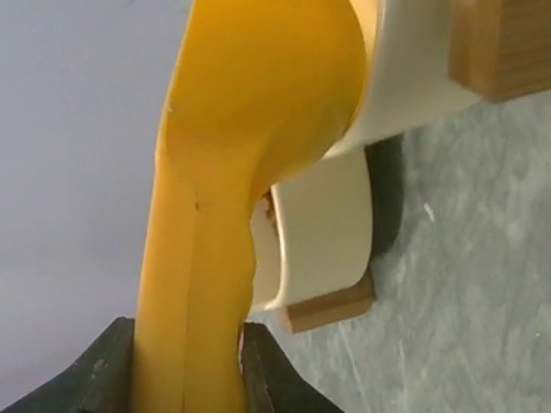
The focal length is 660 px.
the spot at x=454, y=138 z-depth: 22.7 centimeters
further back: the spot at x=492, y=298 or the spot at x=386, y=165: The spot at x=386, y=165
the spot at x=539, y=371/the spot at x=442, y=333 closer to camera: The spot at x=539, y=371
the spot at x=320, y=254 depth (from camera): 27.0 centimeters
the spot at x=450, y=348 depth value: 26.7 centimeters
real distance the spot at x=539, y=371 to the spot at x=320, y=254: 9.4 centimeters
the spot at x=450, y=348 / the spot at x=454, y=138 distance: 8.9 centimeters
